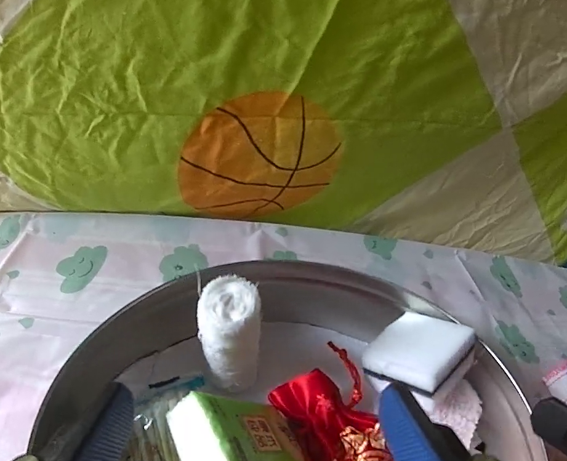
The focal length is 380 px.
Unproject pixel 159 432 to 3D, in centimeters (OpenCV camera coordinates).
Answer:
(-5.9, 9.6, 15.4)

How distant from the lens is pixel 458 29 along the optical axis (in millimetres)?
273

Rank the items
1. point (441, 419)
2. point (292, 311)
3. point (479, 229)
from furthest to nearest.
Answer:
point (479, 229) > point (292, 311) > point (441, 419)

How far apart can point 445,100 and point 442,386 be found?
256 millimetres

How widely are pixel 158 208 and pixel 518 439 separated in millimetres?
362

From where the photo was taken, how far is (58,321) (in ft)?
0.818

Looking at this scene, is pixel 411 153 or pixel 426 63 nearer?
pixel 426 63

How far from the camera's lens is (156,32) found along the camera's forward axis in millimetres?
253

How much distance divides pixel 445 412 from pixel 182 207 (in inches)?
11.63

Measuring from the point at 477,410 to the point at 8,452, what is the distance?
30.0 centimetres

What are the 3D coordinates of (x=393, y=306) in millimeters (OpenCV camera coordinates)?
(78, 51, 253)

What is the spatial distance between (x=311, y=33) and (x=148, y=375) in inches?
10.95

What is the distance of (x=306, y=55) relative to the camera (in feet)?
0.919

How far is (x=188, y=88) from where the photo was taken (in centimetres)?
28.5

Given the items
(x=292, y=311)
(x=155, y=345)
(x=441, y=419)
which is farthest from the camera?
(x=292, y=311)

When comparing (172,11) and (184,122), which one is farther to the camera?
(184,122)

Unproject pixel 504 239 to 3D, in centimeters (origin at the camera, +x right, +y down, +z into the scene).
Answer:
(30.3, 0.1, 45.3)

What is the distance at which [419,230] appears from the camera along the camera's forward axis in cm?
43.4

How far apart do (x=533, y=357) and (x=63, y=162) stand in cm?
49.2

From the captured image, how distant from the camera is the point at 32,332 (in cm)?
23.3

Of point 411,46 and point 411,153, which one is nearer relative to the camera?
point 411,46

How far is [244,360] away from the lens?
0.201 meters

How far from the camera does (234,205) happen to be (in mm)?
374
